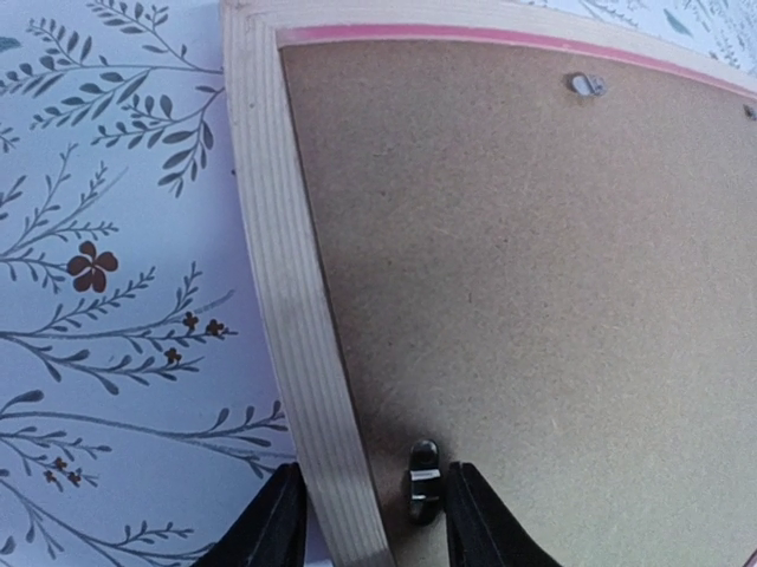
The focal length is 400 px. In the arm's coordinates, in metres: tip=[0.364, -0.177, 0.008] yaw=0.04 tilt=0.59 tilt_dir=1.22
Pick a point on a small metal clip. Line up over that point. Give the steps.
Small metal clip: at (587, 85)
Where the gripper would land: (376, 481)
Error right in the picture ≈ 0.080 m
Error up in the picture ≈ 0.125 m
Picture right, in the arm's axes = (cos(yaw), sin(yaw)) = (cos(0.04), sin(0.04)) = (0.999, 0.040)
Picture up, in the arm's axes = (-sin(yaw), cos(yaw)) = (-0.040, 0.999)
Move = error right · picture right + error up · picture up = 0.080 · (0.999, 0.040) + 0.125 · (-0.040, 0.999) = (0.075, 0.128) m
Target = tip + move = (0.364, -0.177) + (0.075, 0.128) = (0.439, -0.049) m
Length of the move = √(0.075² + 0.128²) = 0.148 m
Already lined up (within 0.02 m)? 0.148 ≥ 0.02, so no
